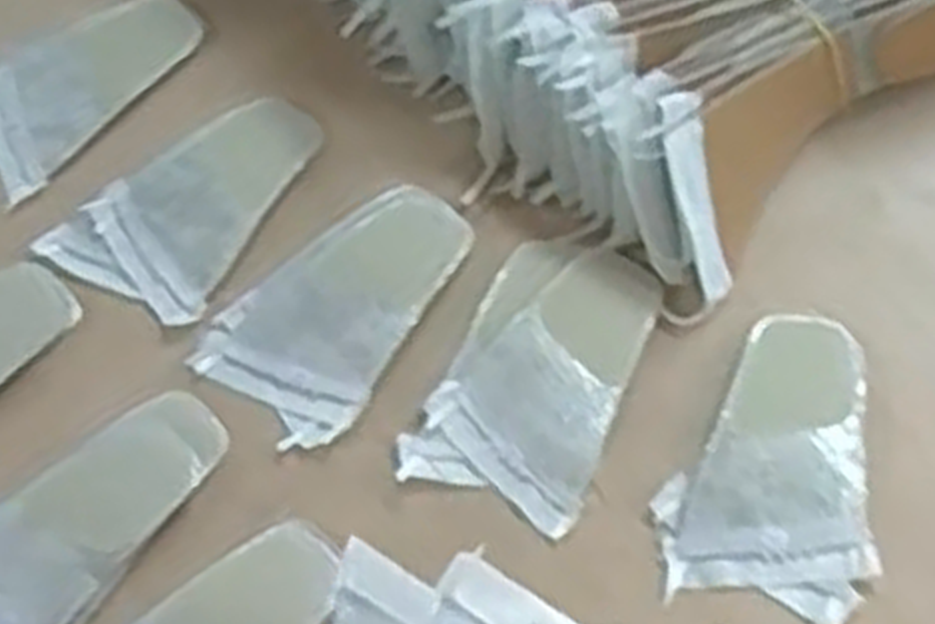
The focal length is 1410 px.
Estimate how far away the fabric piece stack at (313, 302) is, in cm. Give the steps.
Edges: (445, 200), (256, 400)
Actual size ~ 9.7 cm
Size in the image = sqrt((445 - 256)**2 + (400 - 200)**2) = 275 px
Depth = focal length * actual size / size in the image = 1410 * 9.7 / 275 = 49.7 cm
